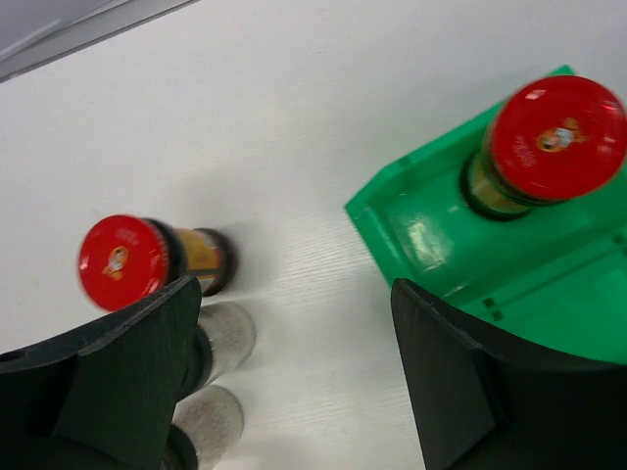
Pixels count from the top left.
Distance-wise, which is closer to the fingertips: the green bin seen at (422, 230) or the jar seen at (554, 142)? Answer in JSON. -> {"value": "jar"}
